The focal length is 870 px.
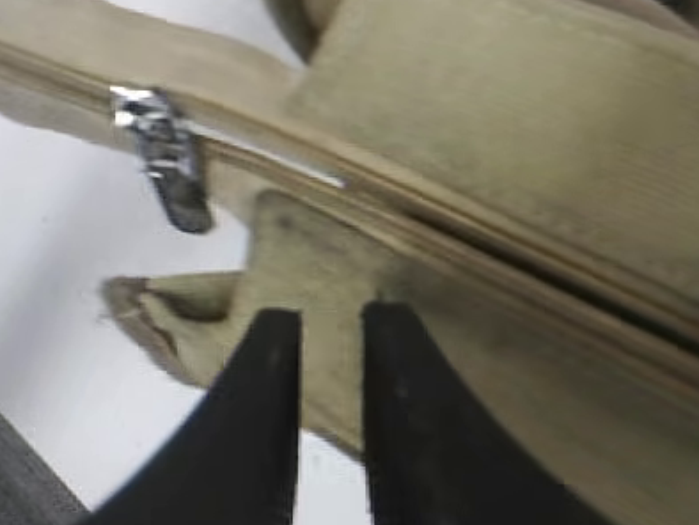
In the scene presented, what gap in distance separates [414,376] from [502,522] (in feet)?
0.09

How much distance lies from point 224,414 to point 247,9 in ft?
1.09

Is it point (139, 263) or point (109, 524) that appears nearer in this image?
point (109, 524)

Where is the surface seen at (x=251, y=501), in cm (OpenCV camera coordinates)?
(-0.8, 2.0, 7.7)

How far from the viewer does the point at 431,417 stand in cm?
8.9

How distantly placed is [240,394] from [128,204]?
0.34m

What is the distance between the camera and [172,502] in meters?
0.08

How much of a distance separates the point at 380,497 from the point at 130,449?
33.8cm

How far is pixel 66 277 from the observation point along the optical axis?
0.44 metres

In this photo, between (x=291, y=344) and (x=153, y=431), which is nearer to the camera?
(x=291, y=344)

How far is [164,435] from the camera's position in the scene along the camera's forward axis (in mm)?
409

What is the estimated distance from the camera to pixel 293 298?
0.14 m

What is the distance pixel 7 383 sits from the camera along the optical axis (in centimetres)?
45.5

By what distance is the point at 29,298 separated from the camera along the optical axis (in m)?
0.45

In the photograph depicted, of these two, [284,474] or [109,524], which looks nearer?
[109,524]

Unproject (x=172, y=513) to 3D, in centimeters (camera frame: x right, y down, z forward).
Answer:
(-1.5, 2.1, 7.4)

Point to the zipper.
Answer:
(162, 153)

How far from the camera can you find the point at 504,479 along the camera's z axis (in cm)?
7.9
